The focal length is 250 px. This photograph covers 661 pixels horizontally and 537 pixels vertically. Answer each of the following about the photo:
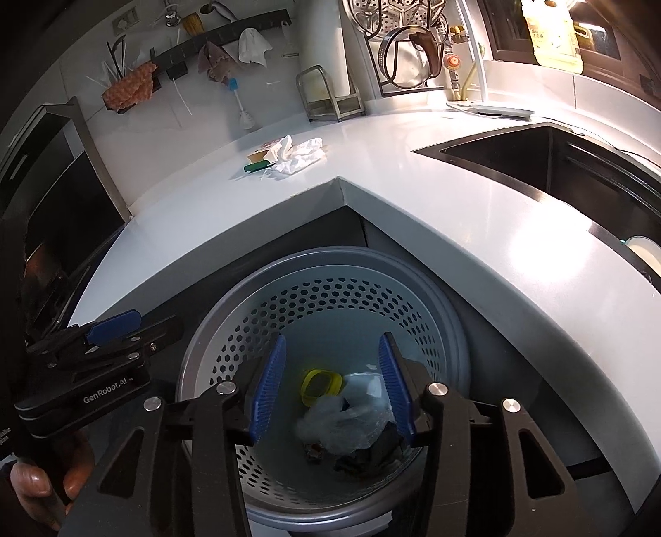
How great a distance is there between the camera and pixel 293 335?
13.61 inches

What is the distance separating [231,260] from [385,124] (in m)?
0.379

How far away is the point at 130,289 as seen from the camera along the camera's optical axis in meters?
0.226

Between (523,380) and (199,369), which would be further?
(199,369)

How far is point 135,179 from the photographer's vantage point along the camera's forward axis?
0.576 meters

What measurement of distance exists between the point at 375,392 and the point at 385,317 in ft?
0.513

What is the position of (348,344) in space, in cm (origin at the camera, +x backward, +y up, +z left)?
(-36.4, -9.1, -2.4)

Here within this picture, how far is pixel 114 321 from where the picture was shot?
0.154 meters

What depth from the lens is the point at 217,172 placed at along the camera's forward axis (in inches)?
21.01

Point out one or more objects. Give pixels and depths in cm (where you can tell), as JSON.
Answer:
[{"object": "lid", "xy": [320, 386], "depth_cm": 39.1}, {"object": "perforated bin", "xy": [331, 314], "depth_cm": 33.5}, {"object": "sink", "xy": [537, 161]}]

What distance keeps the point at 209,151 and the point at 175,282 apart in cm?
60.1

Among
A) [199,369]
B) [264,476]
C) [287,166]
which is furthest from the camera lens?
[287,166]

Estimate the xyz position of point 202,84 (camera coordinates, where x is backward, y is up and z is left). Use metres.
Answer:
(-0.508, 0.582, 0.381)

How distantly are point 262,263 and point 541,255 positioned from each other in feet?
0.882

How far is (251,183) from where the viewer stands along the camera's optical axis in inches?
13.23

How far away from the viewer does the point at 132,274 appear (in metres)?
0.255

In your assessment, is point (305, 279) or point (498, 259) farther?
point (305, 279)

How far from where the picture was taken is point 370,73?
46.1 centimetres
